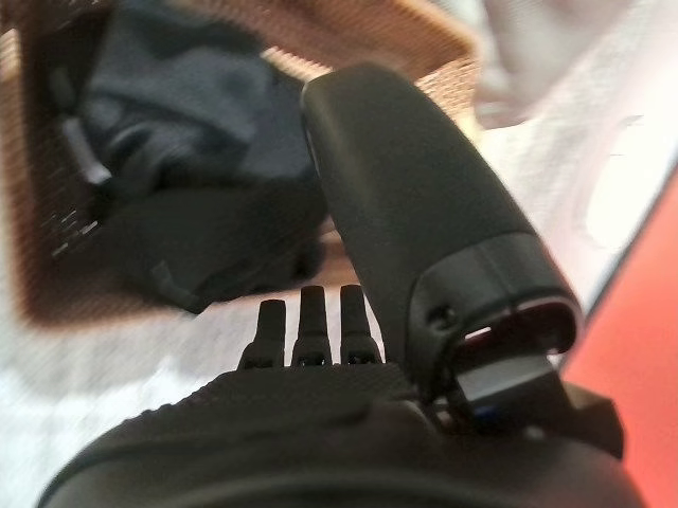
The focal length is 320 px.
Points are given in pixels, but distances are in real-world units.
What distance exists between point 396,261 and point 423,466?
1.23 inches

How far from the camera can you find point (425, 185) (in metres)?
0.063

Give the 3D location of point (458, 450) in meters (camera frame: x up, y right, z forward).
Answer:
(-0.030, 0.018, 0.048)

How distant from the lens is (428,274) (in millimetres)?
55

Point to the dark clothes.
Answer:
[181, 139]

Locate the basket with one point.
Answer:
(424, 43)

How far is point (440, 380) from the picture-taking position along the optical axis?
0.056m

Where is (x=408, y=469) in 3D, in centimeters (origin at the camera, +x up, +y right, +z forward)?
(-3.0, 1.0, 4.4)

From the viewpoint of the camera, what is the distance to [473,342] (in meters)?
0.054

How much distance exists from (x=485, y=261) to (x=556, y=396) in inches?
0.96

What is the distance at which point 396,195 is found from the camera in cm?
6.4

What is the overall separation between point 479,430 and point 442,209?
37 mm

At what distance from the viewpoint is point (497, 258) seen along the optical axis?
0.175 ft

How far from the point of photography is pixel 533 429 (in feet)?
0.171

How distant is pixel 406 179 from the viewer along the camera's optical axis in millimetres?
64
